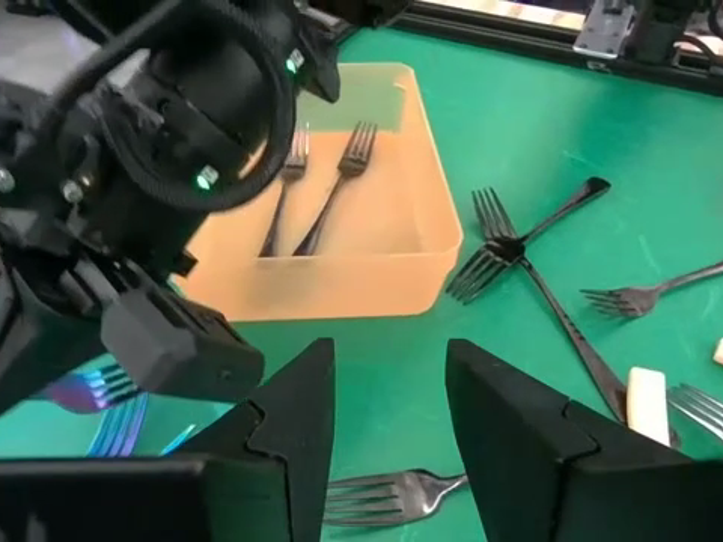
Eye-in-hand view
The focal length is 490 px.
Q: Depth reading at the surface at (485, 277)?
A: Approx. 14 inches
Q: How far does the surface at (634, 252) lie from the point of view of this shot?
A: Approx. 15 inches
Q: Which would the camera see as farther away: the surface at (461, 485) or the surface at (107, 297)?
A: The surface at (461, 485)
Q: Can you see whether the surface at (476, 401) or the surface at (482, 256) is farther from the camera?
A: The surface at (482, 256)
